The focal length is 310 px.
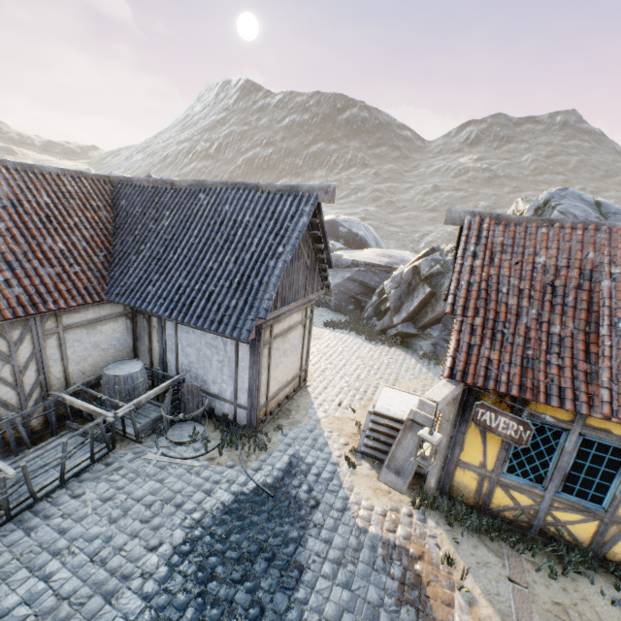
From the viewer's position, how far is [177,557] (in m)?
5.00

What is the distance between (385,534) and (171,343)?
22.0ft

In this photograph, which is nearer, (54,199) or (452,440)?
(452,440)

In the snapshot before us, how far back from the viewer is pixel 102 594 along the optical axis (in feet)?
14.6

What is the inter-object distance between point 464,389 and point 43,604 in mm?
7232

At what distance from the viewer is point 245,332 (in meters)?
6.18

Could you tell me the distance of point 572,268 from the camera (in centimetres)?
582

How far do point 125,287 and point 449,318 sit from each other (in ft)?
41.3

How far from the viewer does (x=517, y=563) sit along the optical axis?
17.7 ft

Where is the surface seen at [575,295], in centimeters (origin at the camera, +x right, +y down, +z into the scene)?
(481, -27, 562)

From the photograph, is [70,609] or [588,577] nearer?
[70,609]

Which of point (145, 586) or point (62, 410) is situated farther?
point (62, 410)

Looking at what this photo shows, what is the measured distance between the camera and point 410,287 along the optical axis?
15211mm

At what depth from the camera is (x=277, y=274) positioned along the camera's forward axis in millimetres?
6617

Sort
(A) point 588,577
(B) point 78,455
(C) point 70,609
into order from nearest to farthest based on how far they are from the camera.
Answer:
(C) point 70,609, (A) point 588,577, (B) point 78,455

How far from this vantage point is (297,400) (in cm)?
955

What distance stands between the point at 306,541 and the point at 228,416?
12.1 ft

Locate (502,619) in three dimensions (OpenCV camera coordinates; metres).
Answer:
(2.84, 4.58, 4.61)

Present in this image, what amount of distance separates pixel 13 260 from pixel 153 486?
5.66m

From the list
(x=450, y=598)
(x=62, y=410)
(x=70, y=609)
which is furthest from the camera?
(x=62, y=410)

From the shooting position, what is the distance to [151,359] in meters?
8.95

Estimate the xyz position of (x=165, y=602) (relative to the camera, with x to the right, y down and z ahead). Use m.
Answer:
(-2.07, 4.16, 4.43)

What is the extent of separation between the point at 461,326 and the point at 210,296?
520 cm
